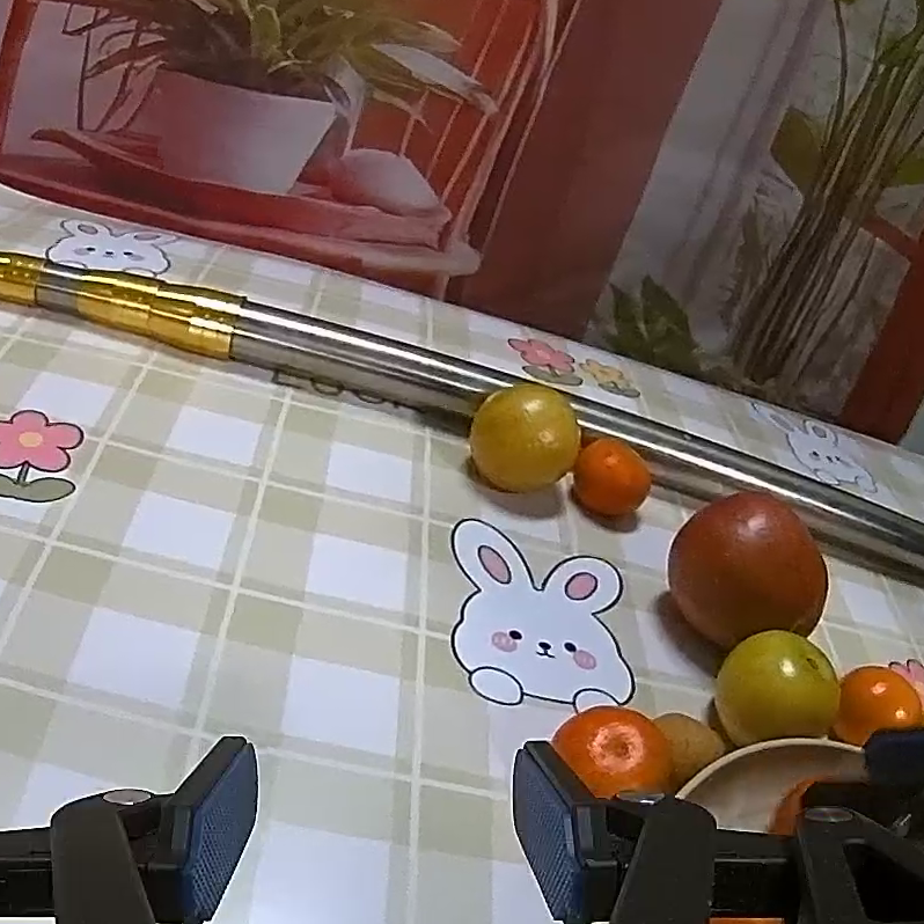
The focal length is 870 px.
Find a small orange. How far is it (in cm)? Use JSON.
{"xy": [613, 477], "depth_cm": 37.4}
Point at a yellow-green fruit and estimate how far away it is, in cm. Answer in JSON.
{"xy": [522, 435], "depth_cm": 35.6}
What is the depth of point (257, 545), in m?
0.313
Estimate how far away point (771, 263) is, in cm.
68.9
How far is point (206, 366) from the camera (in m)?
0.391
